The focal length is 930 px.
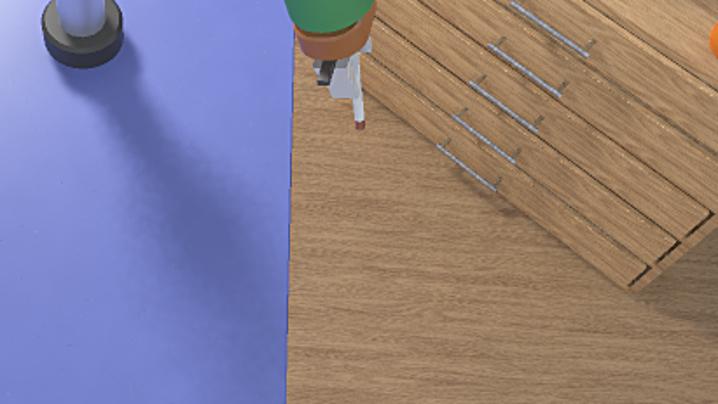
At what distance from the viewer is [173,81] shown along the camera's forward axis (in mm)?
974

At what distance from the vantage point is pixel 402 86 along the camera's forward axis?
6.032ft

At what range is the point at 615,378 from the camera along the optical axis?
175.1 centimetres

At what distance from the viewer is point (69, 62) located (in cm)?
94.5

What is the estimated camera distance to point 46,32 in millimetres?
932
